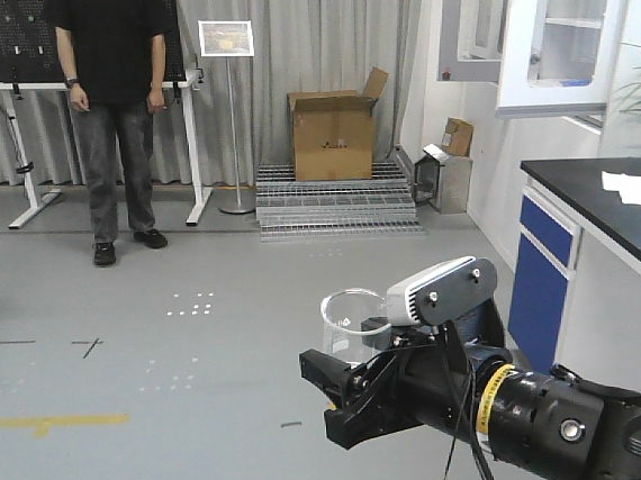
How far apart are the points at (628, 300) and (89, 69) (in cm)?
254.3
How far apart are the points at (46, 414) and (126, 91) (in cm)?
162.6
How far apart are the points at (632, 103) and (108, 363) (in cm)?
220.2
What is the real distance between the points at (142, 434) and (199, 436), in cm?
18.4
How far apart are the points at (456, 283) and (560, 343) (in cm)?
161.9
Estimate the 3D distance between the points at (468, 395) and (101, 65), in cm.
285.9
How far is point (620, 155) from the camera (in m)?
1.98
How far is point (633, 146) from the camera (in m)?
1.97
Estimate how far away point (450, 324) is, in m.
0.33
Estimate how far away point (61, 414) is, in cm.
193.6
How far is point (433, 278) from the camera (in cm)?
33.3
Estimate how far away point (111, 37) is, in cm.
265.5
